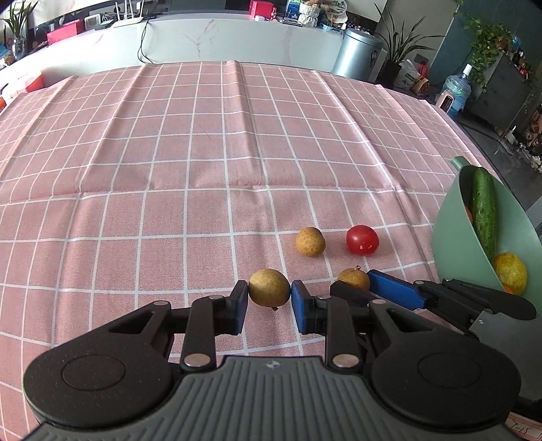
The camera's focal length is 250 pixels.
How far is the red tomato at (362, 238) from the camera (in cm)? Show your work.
Real span: about 2.6 cm
Opposite edges: (362, 225), (362, 255)
Span in pixels = 255 - 225 = 30 px
Distance from the camera = focal length * real span / span in pixels = 250 * 2.6 / 30 = 21.7 cm
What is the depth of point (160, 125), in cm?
27.1
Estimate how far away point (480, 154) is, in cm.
46.2
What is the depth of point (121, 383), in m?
0.04
